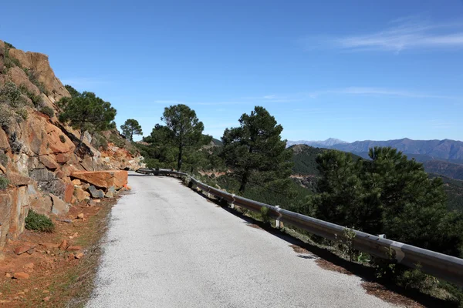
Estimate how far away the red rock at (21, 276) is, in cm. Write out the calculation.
Edge pixels: (12, 275), (29, 275)
True size ~ 30.8 cm
Apparent size = 29 - 12 = 17 px
Focal length ~ 320 px
Distance = focal length * true size / apparent size = 320 * 30.8 / 17 = 579.8 cm
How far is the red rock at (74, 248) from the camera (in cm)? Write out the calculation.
Edge pixels: (66, 248), (81, 248)
True size ~ 35.8 cm
Apparent size = 81 - 66 = 15 px
Distance = focal length * true size / apparent size = 320 * 35.8 / 15 = 763.7 cm
